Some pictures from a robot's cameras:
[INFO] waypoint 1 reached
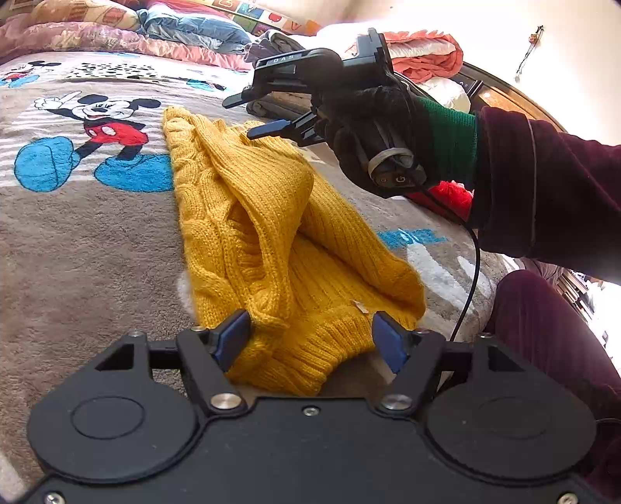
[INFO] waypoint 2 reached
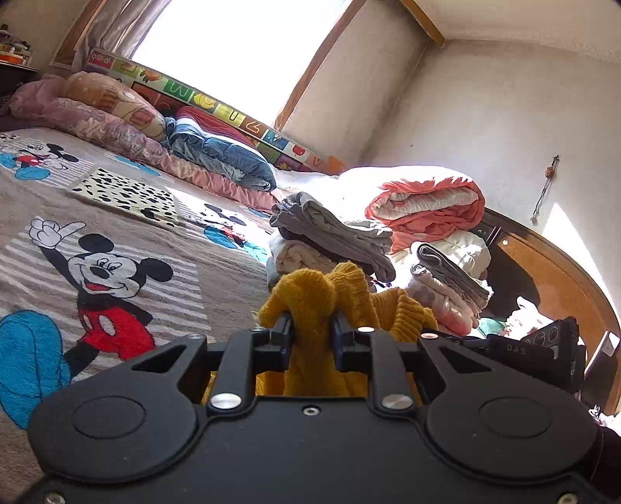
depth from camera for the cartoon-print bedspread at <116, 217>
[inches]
17.9
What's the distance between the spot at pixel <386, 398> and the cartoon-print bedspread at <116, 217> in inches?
22.1
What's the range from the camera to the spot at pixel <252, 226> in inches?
36.8
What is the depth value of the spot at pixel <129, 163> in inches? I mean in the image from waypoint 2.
33.8
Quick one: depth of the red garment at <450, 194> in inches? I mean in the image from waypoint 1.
20.0
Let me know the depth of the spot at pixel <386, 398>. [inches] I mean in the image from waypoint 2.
2.3
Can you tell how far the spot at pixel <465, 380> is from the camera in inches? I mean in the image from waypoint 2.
2.4
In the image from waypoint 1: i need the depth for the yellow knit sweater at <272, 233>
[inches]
7.3
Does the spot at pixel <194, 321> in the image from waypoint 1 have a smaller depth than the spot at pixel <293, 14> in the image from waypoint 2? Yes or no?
yes
